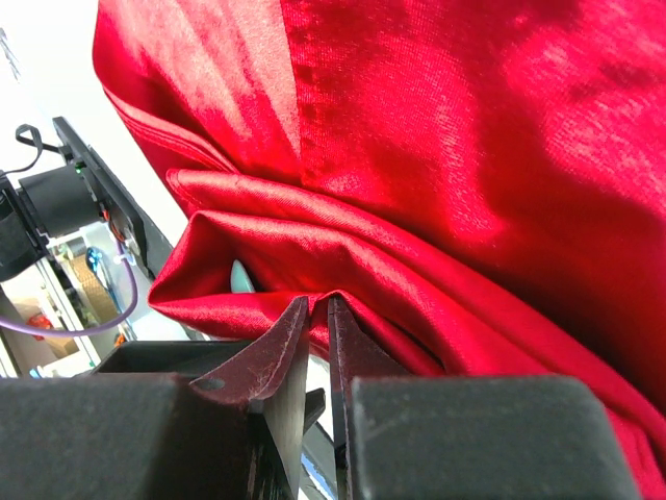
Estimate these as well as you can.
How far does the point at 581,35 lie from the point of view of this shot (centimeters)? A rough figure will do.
7 centimeters

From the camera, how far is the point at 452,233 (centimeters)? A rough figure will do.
11 centimeters

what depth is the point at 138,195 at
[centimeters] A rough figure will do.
33 centimeters

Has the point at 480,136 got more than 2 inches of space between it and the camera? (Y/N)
Y

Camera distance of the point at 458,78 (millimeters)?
90 millimeters

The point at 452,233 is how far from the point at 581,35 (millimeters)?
51 millimeters

